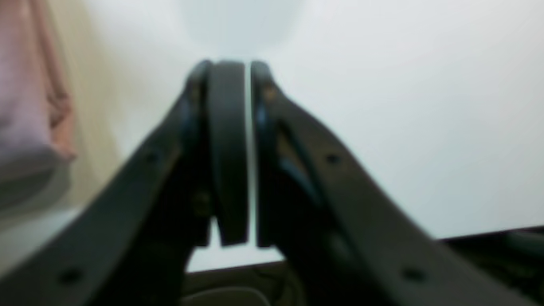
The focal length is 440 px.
Query: Estimate the distance between the camera and the spot at pixel column 85, row 178.
1: 19 cm 2: 4 cm 3: 2 cm 4: 9 cm
Result: 1
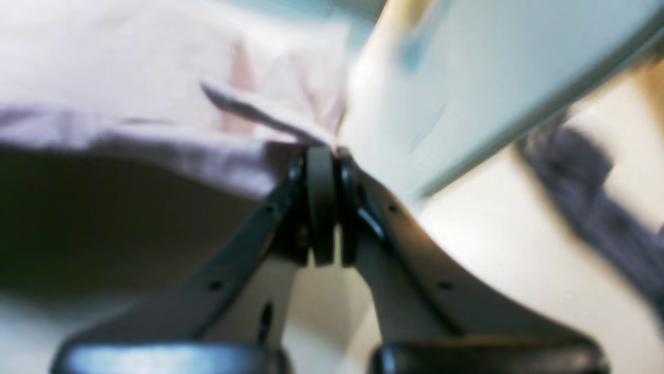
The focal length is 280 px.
Query: Estimate the distance between the camera and the spot at pixel column 549, row 102.
1: 24 cm 2: 34 cm 3: 48 cm
Result: 1
